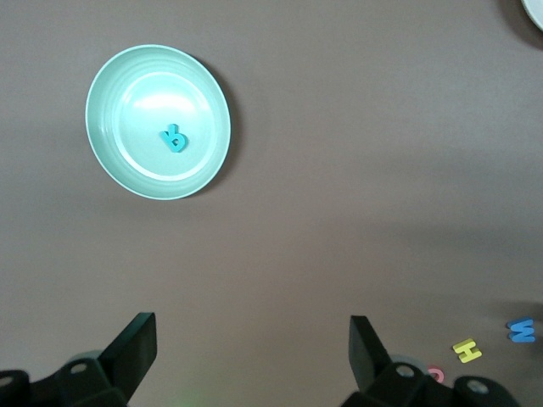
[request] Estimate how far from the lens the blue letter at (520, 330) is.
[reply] Close to 0.483 m.
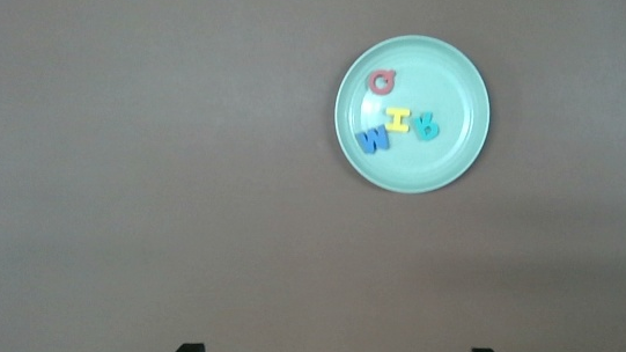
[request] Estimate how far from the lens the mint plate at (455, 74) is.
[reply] Close to 0.579 m.
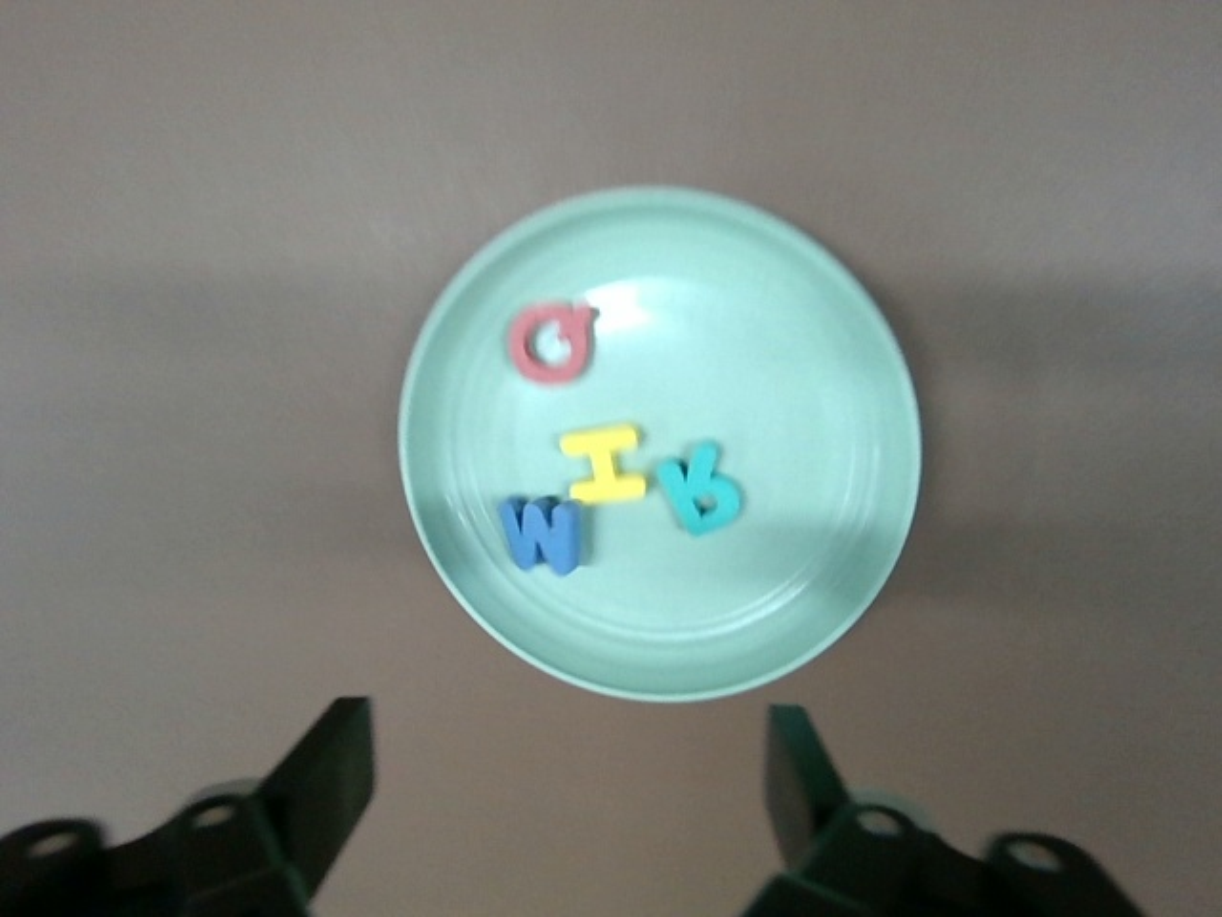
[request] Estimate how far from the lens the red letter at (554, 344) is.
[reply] Close to 0.297 m.
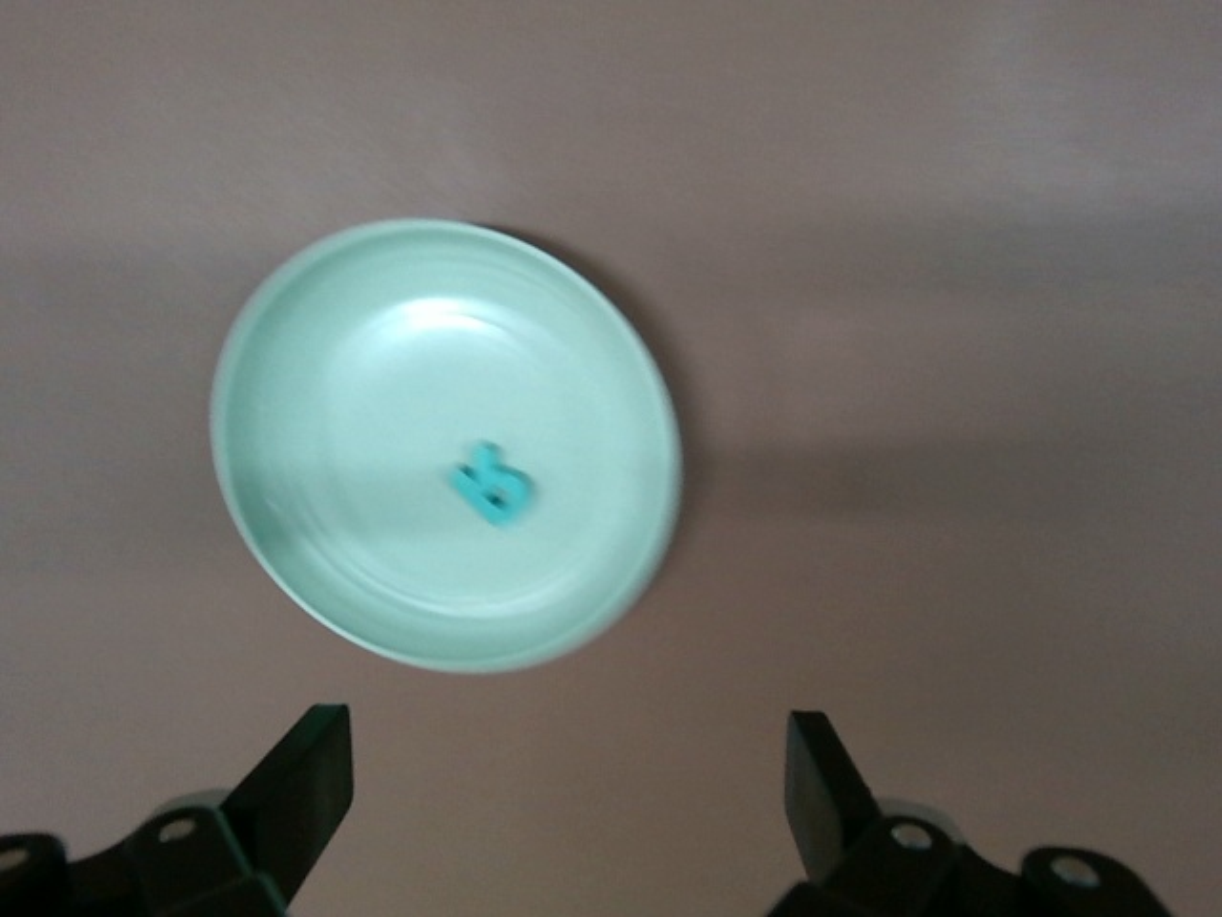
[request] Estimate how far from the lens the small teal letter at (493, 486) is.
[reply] Close to 0.327 m.
